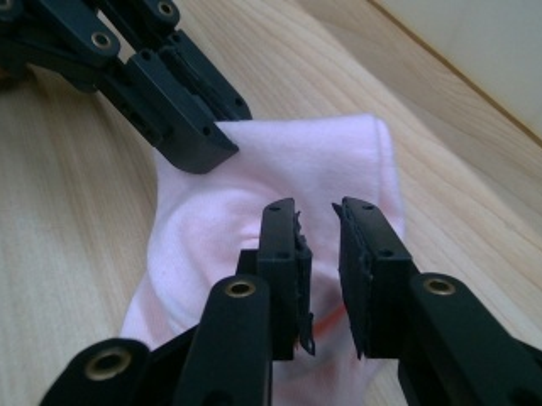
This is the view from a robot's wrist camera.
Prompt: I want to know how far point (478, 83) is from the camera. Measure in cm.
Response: 18.3

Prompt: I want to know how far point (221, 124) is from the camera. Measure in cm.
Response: 10.5

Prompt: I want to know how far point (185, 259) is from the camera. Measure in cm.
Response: 10.3

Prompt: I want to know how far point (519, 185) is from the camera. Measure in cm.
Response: 15.7

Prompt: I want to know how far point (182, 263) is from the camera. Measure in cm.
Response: 10.3

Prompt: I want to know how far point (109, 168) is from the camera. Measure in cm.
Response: 15.9

